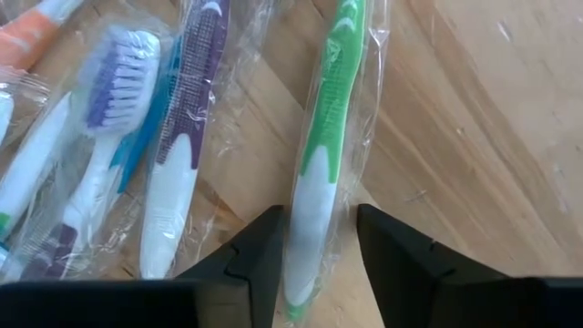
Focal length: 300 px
(1) Left/right offset of the green-and-white toothbrush at (322, 155) with respect to the end effector? Report lengths in metres.
Solution: 0.004 to the left
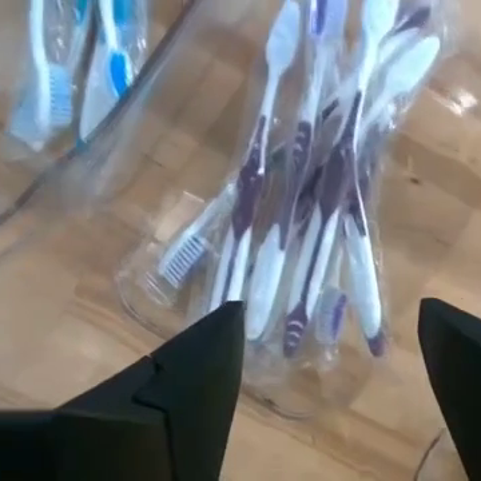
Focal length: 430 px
(2) Left/right offset of the blue toothbrushes at (63, 80) with respect to the end effector? Report lengths in metres.
Solution: 0.116 to the left
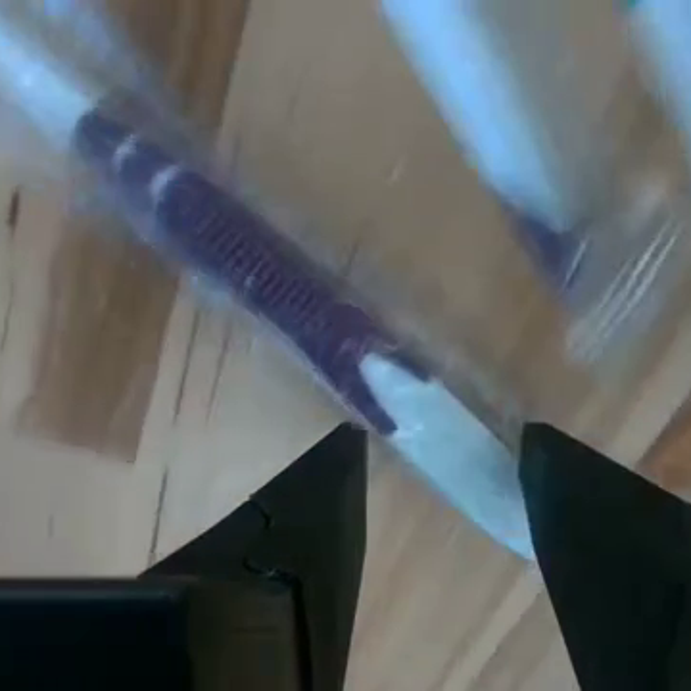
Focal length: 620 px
(3) Left/right offset of the purple toothbrush at (231, 252) with respect to the end effector? Report lengths in metres.
Solution: 0.034 to the left
